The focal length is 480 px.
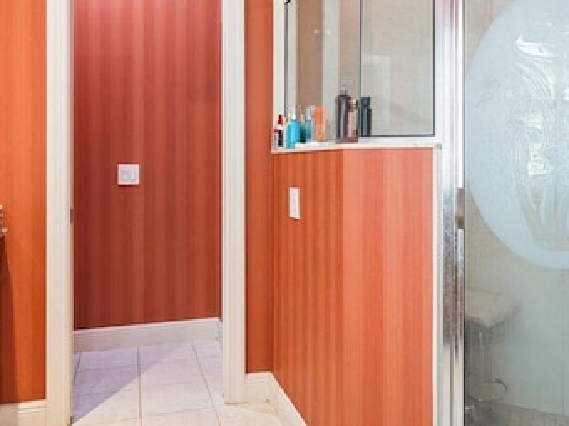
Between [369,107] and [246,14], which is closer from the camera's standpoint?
[369,107]

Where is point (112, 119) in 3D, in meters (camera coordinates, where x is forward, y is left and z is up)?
(3.23, 1.13, 0.63)

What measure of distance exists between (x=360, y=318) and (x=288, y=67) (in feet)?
4.57

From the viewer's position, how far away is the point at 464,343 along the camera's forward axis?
1.62 m

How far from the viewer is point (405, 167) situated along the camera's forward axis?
61.5 inches

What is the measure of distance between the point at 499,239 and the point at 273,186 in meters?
1.20

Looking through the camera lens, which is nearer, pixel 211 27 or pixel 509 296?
pixel 509 296

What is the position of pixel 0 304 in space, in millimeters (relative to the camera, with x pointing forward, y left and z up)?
(2247, 1258, -403)

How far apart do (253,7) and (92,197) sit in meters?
1.66

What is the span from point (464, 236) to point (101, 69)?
2.60 metres

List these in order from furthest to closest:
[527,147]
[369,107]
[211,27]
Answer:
1. [211,27]
2. [369,107]
3. [527,147]

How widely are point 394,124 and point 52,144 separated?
1.53 m

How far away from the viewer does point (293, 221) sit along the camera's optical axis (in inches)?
85.5

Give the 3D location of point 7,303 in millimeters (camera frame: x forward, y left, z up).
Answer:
(2265, 1240, -399)

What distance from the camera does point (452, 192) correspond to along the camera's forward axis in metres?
1.57

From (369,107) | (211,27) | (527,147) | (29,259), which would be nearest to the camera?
(527,147)

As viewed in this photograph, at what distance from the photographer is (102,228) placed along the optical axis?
10.7 feet

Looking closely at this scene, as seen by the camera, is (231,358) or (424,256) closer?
(424,256)

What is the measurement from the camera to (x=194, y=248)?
345cm

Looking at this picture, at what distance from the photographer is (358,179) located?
165 cm

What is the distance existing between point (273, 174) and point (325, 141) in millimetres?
537

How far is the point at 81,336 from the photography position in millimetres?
3263

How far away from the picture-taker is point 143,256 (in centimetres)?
336
